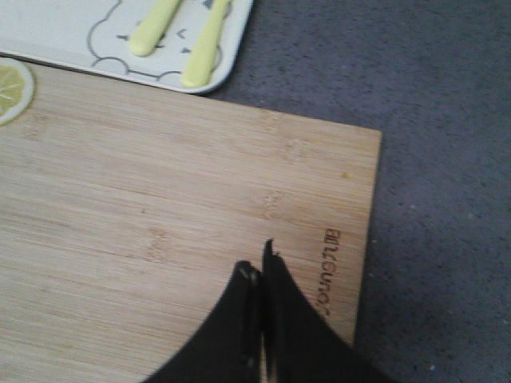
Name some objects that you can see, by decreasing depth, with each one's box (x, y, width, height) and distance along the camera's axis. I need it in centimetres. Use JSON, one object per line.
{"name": "white tray", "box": [0, 0, 253, 93], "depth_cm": 33.5}
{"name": "yellow plastic utensil", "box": [129, 0, 52, 57], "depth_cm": 32.8}
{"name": "yellow plastic utensil", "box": [181, 0, 51, 88], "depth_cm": 31.9}
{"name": "wooden cutting board", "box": [0, 65, 380, 318], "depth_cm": 27.7}

